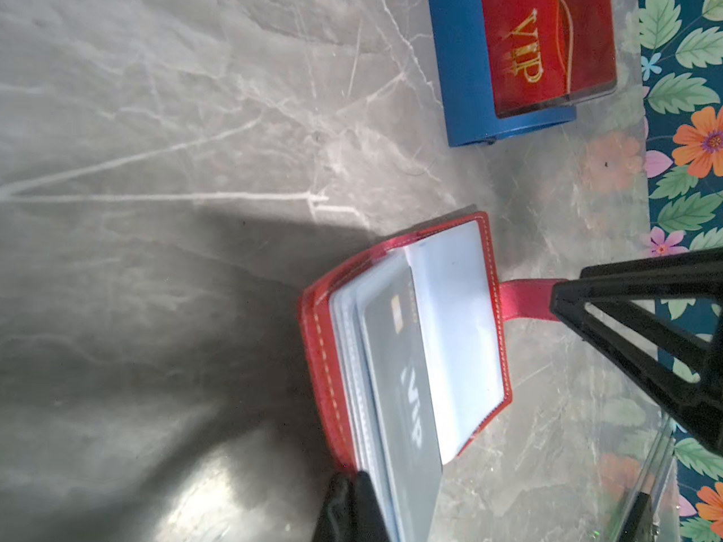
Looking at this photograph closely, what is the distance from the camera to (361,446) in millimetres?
95

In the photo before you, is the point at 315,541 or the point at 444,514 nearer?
the point at 315,541

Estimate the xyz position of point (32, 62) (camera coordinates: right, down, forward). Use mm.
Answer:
(-71, -43, 82)

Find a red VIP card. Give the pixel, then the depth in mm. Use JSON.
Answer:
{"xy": [548, 22], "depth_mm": 172}

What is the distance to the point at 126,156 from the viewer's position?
0.307 feet

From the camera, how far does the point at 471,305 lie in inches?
7.52

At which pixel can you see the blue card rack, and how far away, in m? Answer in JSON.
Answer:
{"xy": [461, 41], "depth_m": 0.178}

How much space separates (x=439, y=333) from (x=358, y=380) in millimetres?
84

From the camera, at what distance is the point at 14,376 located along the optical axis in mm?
78

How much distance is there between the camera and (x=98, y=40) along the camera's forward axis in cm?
9.0

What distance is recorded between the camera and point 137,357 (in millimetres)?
94

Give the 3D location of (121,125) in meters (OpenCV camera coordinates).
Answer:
(-0.059, -0.034, 0.093)

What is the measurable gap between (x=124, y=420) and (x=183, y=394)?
0.046 feet

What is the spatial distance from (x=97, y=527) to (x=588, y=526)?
1.260 feet

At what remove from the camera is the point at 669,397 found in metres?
0.14

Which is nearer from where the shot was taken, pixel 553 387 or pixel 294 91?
pixel 294 91

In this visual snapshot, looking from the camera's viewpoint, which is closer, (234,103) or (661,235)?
(234,103)

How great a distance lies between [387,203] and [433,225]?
31 millimetres

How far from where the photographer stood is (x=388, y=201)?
0.16 metres
